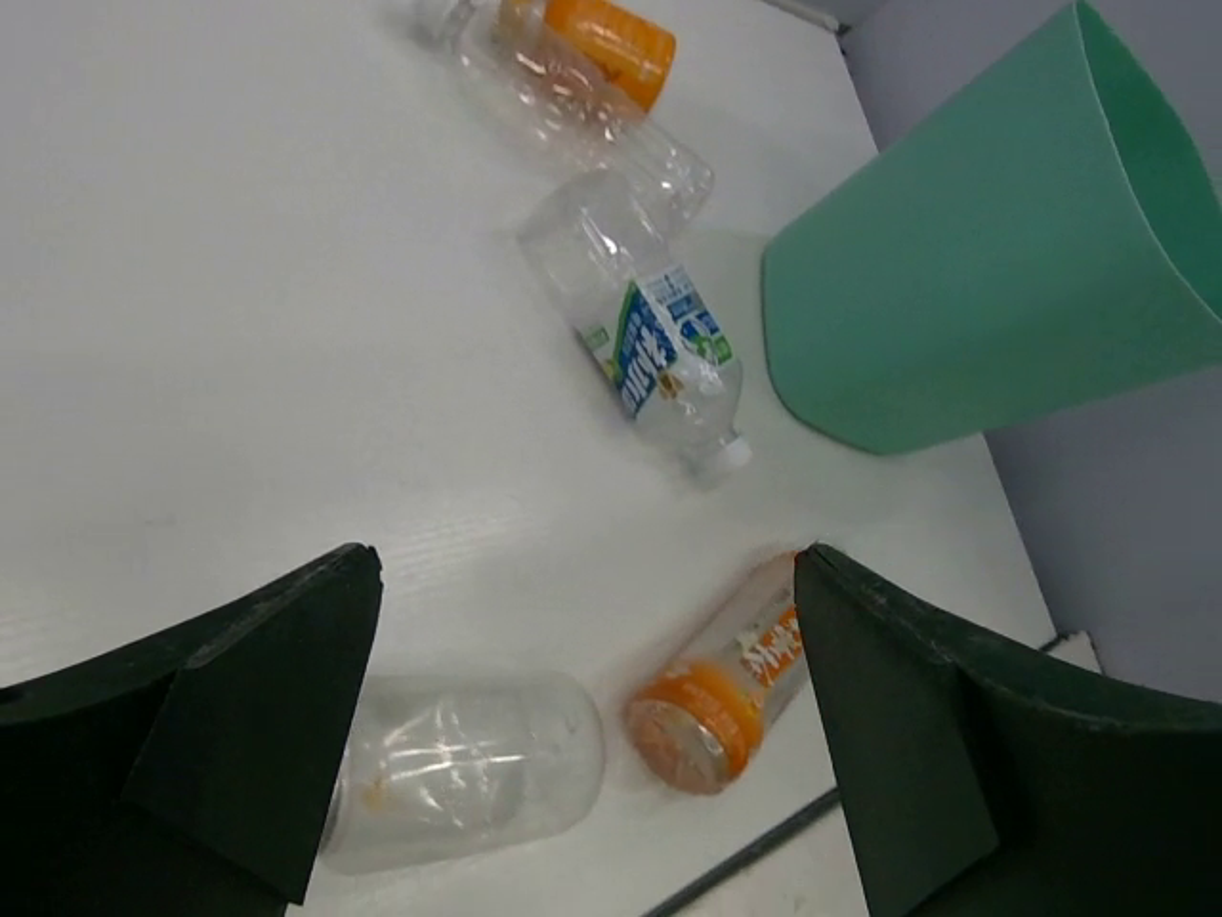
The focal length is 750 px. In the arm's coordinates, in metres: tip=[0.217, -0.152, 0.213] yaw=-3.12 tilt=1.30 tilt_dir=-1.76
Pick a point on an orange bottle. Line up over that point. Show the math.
Orange bottle: pixel (631, 46)
Where the gripper would land: (283, 649)
Gap right in the picture ≈ 0.147 m
Gap up in the picture ≈ 0.388 m
Picture right, in the arm's axes = (cos(yaw), sin(yaw)) = (cos(-3.12), sin(-3.12)) = (-1.000, -0.022)
Picture up, in the arm's axes = (-sin(yaw), cos(yaw)) = (0.022, -1.000)
Move = gap right × picture right + gap up × picture up = 0.147 × (-1.000, -0.022) + 0.388 × (0.022, -1.000) = (-0.138, -0.391) m
New position = tip + move = (0.217, -0.152) + (-0.138, -0.391) = (0.079, -0.543) m
Length of the move = √((-0.138)² + (-0.391)²) = 0.415 m
Lined up before moving (within 0.02 m)? 0.415 ≥ 0.02, so no
